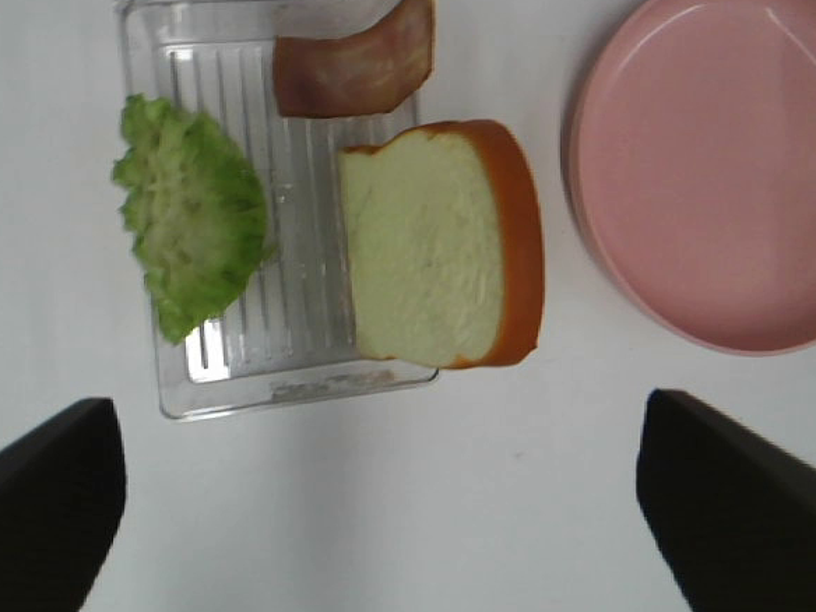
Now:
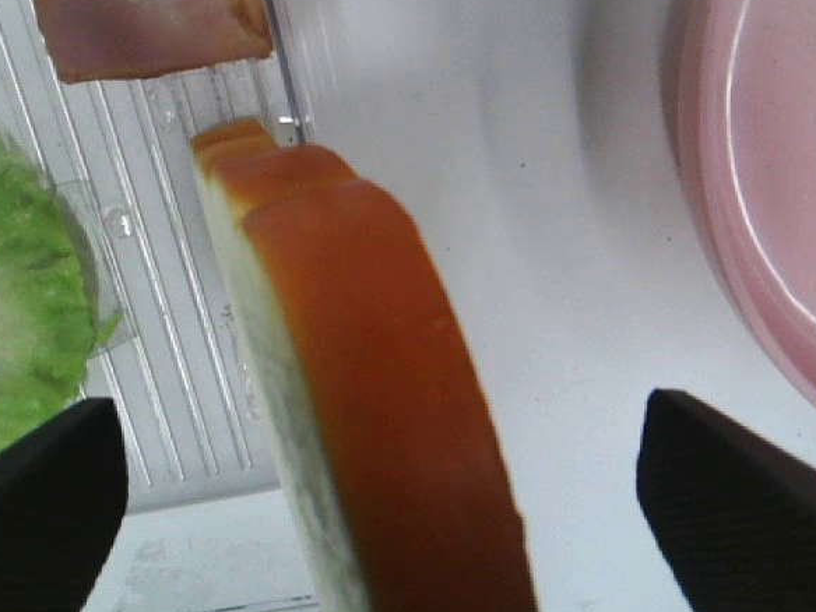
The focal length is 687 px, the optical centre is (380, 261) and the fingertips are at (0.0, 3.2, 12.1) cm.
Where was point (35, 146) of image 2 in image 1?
[248, 149]
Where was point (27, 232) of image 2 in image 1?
[239, 190]
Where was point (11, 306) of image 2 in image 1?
[221, 231]
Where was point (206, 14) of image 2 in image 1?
[358, 91]
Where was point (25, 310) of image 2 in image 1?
[229, 234]
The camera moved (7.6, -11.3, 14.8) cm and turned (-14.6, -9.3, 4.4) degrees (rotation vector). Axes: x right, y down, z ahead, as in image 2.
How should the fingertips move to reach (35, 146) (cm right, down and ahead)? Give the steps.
In image 1: (248, 149)
Lens distortion: small
Without the rotation = (248, 149) rotated by (14.6, 9.3, -4.4) degrees = (340, -32)
Disparity in x = 340 − 35 = 305 px
Pixels from centre = 340 − 380 = -40 px
Depth = (focal length × move right − pixels from centre × move ahead) / disparity = (687 × 7.6 − (-40) × 14.8) / 305 = (5221.2 − (-592)) / 305 = 5813.2 / 305 = 19.1 cm
Right of the camera ≈ -9.4 cm
Down from the camera ≈ -3.1 cm
Offset = (right, down, depth) − fingertips = (-9.4, -3.1, 19.1) − (0.0, 3.2, 12.1) = (-9.4, -6.3, 7.0) cm
Would the fingertips close on that exact spot? no
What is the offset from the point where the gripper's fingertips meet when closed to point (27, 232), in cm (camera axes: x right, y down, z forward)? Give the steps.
In image 1: (239, 190)
Lens distortion: small
Without the rotation = (239, 190) rotated by (14.6, 9.3, -4.4) degrees = (336, 15)
Disparity in x = 336 − 27 = 309 px
Pixels from centre = 336 − 380 = -44 px
Depth = (focal length × move right − pixels from centre × move ahead) / disparity = (687 × 7.6 − (-44) × 14.8) / 309 = (5221.2 − (-651.2)) / 309 = 5872.4 / 309 = 19.0 cm
Right of the camera ≈ -9.6 cm
Down from the camera ≈ -0.8 cm
Offset = (right, down, depth) − fingertips = (-9.6, -0.8, 19.0) − (0.0, 3.2, 12.1) = (-9.6, -4.0, 6.9) cm
Would the fingertips close on that exact spot? no
